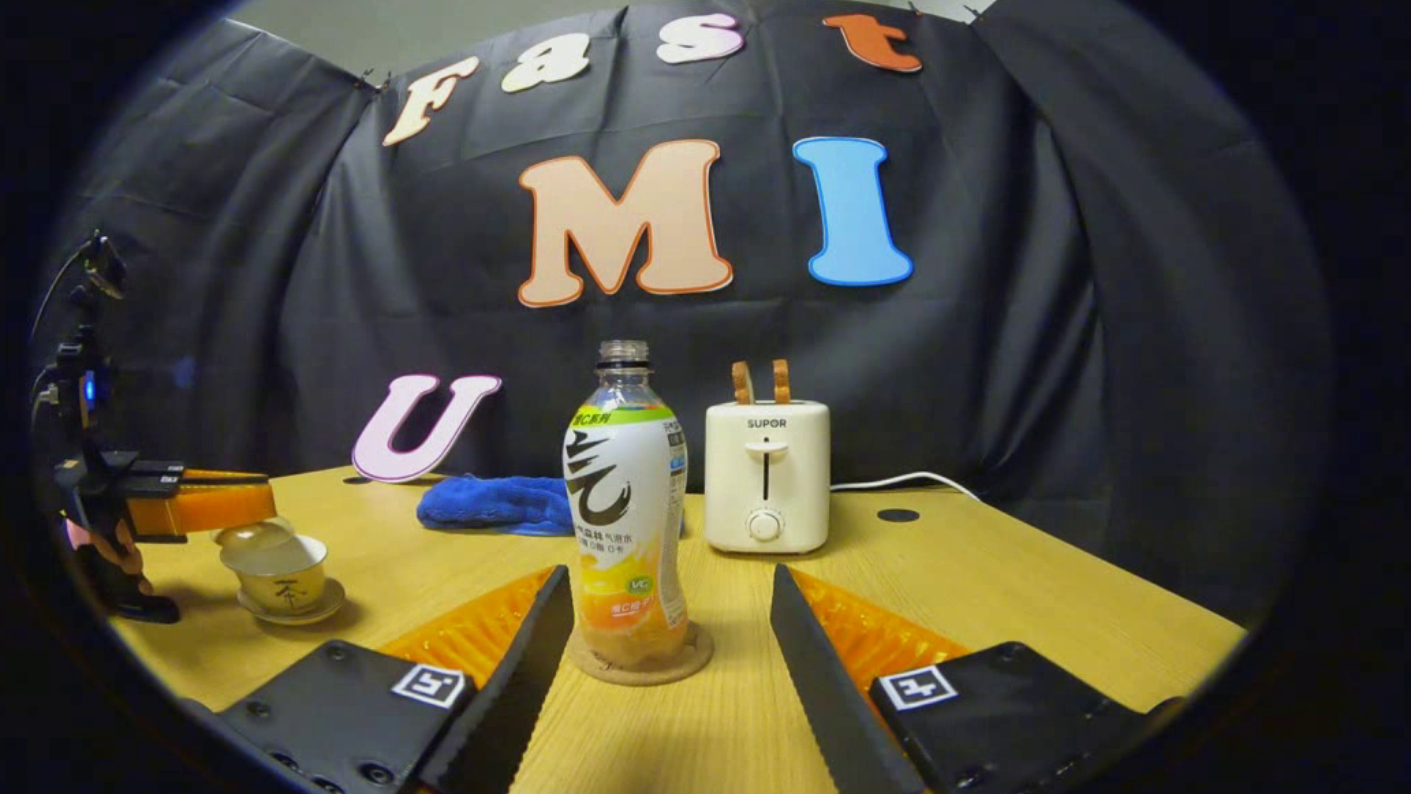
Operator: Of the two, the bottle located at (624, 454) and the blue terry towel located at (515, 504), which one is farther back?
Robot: the blue terry towel
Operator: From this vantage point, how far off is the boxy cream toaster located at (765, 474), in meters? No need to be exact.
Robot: 0.41 meters
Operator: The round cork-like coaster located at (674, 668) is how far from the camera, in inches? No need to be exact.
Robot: 8 inches
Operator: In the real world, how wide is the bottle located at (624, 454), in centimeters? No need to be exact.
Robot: 6 centimeters
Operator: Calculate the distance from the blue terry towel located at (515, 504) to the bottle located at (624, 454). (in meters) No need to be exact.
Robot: 0.34 meters
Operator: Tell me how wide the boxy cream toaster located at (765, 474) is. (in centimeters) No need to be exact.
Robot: 12 centimeters
